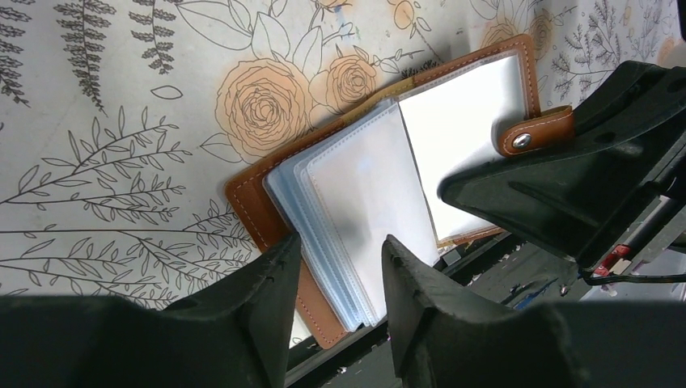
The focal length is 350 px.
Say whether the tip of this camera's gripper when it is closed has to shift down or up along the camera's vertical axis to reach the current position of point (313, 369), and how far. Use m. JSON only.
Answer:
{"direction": "down", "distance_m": 0.075}

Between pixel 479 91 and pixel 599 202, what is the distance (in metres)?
0.086

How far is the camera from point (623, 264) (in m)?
0.172

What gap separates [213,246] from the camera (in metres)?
0.138

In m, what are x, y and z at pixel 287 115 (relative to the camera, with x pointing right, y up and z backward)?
(-0.023, 0.033, -0.142)

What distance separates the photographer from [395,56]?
16.3cm

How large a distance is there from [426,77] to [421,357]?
5.10 inches

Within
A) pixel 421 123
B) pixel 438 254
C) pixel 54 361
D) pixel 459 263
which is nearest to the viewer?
pixel 54 361

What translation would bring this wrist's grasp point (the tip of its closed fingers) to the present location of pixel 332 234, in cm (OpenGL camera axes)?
(-0.3, 0.3, -0.1)

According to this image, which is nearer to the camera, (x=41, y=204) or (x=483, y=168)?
(x=41, y=204)

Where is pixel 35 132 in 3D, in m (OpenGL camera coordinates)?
(-0.091, 0.019, -0.101)

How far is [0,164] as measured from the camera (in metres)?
0.099

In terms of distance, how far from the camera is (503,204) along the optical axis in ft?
0.613

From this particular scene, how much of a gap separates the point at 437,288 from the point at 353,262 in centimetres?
7.6

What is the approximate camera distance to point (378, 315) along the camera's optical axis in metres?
0.178

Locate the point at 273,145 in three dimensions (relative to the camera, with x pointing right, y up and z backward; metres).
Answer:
(-0.029, 0.021, -0.141)

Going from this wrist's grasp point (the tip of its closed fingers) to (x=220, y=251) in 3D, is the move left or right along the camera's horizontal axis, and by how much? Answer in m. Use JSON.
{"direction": "left", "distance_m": 0.048}

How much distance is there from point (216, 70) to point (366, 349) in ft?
0.555

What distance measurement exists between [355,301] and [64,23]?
0.488 feet

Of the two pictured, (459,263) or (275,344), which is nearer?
(275,344)

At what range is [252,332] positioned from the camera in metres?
0.069

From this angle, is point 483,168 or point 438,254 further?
point 438,254

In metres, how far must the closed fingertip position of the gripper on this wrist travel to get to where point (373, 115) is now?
0.057

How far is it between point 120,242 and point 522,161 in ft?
0.591

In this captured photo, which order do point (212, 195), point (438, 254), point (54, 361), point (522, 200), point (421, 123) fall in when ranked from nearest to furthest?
point (54, 361) < point (212, 195) < point (421, 123) < point (522, 200) < point (438, 254)

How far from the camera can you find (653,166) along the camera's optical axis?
156mm

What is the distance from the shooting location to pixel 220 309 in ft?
0.227
